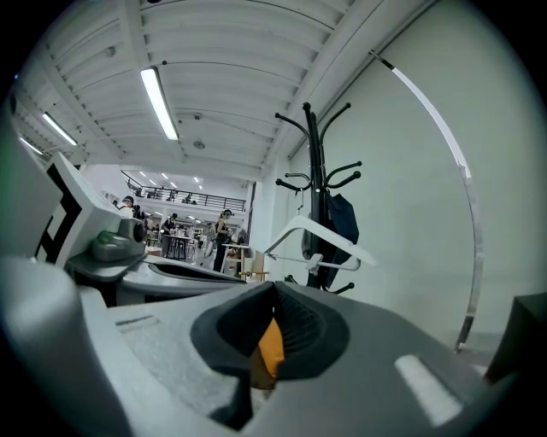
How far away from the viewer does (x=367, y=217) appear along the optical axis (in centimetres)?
67.3

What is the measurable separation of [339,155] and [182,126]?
250.0 centimetres

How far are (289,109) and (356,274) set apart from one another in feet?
6.406

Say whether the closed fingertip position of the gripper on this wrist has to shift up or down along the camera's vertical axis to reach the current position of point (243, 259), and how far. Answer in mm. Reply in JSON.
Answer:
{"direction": "down", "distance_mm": 935}

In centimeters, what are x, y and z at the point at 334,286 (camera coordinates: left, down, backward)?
(-43.5, 49.4, -81.3)

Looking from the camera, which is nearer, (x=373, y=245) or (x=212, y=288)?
(x=212, y=288)

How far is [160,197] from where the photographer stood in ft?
11.756

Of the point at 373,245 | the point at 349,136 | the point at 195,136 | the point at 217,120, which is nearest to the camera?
the point at 373,245

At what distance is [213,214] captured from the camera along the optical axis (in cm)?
392.5

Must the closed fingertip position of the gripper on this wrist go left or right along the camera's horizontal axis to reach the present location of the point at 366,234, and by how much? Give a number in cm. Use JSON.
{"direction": "right", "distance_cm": 54.9}

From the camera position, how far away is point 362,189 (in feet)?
2.353

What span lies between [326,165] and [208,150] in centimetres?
247.4

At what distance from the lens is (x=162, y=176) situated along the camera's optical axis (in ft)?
11.163

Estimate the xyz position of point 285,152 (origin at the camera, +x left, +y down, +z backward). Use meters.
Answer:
(-0.198, -1.099, -2.017)

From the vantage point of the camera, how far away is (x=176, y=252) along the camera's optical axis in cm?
349.6

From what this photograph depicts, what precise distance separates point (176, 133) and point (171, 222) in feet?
9.060

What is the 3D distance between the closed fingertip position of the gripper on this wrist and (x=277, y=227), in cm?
173.1

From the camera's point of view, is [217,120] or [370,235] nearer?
[370,235]

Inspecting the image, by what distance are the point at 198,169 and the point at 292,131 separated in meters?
2.295

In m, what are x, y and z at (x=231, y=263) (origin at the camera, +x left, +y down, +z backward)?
(1.082, 1.152, -3.068)

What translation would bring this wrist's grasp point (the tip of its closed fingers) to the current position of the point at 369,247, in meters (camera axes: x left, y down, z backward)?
(-0.551, 0.114, -0.520)

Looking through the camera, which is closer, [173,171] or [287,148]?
[287,148]

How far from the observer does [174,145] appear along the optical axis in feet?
6.584

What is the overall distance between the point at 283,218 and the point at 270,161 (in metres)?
1.289

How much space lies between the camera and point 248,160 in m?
2.764

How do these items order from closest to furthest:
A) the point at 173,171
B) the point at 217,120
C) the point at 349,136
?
the point at 349,136
the point at 217,120
the point at 173,171

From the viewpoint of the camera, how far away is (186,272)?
0.107m
